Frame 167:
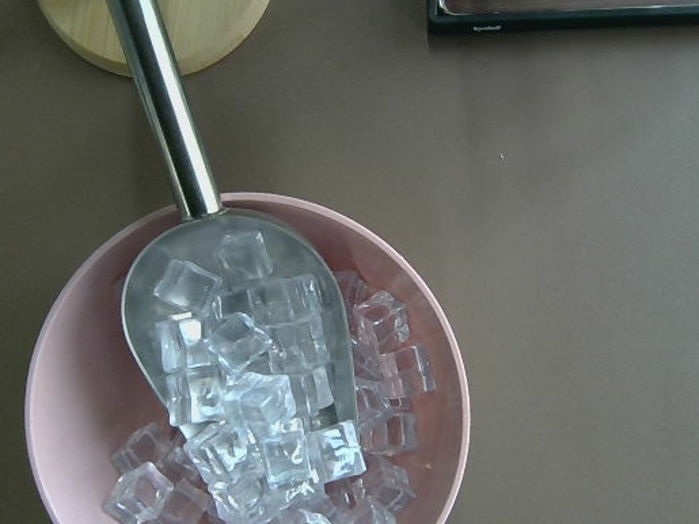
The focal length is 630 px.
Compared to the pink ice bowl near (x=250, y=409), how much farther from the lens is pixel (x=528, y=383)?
Subtracting the depth of the pink ice bowl near (x=250, y=409) from that of pixel (x=528, y=383) gives 3.7 inches.

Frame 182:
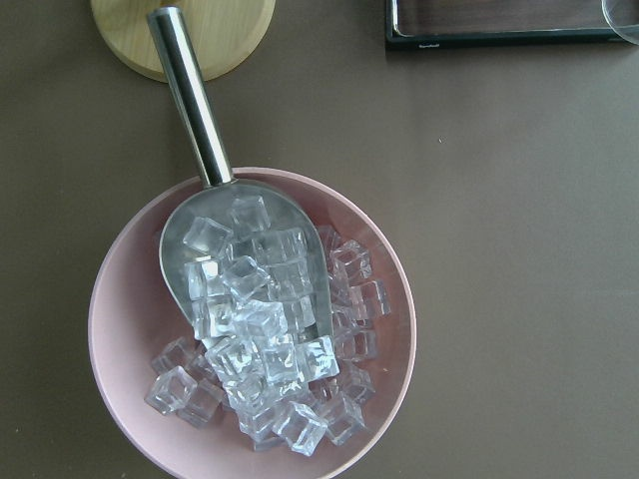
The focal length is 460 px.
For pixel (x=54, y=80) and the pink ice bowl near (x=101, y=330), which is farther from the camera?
Seen from the camera, of pixel (x=54, y=80) and the pink ice bowl near (x=101, y=330) the further one is pixel (x=54, y=80).

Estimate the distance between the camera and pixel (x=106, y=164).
In this image, the depth of pixel (x=106, y=164) is roughly 14.9 inches.

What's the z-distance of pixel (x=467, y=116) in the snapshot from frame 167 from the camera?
In camera coordinates, pixel (x=467, y=116) in the snapshot from frame 167 has a depth of 14.7 inches.

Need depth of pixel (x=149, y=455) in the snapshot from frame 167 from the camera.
Pixel (x=149, y=455) in the snapshot from frame 167 has a depth from the camera of 12.6 inches.

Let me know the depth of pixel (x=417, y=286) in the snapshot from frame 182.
The range from the camera to pixel (x=417, y=286) in the snapshot from frame 182 is 14.5 inches.

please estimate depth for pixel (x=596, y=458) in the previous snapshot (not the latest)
The scene depth at pixel (x=596, y=458) in the previous snapshot (not the latest) is 14.3 inches.

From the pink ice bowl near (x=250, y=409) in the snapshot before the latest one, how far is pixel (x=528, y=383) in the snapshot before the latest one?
Pixel (x=528, y=383) in the snapshot before the latest one lies at a distance from the pink ice bowl near (x=250, y=409) in the snapshot before the latest one of about 6.9 inches.

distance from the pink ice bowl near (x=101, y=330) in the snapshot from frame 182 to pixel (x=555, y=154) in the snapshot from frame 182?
As the crow flies, the pink ice bowl near (x=101, y=330) in the snapshot from frame 182 to pixel (x=555, y=154) in the snapshot from frame 182 is 13.9 inches.

